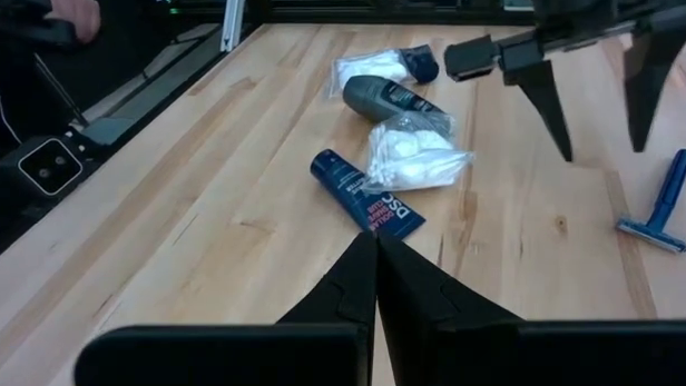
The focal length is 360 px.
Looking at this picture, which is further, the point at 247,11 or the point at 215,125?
the point at 247,11

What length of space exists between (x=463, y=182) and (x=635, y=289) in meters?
0.137

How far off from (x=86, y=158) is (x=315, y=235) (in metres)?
0.275

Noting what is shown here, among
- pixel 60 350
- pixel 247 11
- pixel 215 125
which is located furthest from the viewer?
pixel 247 11

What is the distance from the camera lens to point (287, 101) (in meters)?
0.440

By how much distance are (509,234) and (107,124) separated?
0.464 m

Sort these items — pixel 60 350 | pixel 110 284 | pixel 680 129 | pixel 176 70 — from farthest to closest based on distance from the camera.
1. pixel 176 70
2. pixel 680 129
3. pixel 110 284
4. pixel 60 350

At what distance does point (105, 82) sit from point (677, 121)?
2.771 meters

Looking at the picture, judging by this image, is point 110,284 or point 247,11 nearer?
point 110,284

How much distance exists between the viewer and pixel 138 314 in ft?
0.853

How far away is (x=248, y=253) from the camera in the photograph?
0.286m

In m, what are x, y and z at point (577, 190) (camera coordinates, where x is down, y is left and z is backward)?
(-0.002, -0.190, -0.290)

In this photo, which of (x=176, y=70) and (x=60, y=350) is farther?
(x=176, y=70)

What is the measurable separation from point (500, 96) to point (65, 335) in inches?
17.51

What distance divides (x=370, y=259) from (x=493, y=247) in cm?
20.8

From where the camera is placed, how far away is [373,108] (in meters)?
0.356

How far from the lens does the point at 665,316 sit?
0.215m

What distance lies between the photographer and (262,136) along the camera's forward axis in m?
0.395

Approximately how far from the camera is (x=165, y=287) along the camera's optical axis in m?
0.273

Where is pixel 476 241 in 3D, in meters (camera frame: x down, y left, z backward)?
(0.036, -0.099, -0.268)

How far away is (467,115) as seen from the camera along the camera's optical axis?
37.8cm

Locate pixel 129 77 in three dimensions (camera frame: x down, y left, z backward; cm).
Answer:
(-79.1, 145.7, -246.8)

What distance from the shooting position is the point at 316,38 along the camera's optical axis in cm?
56.5
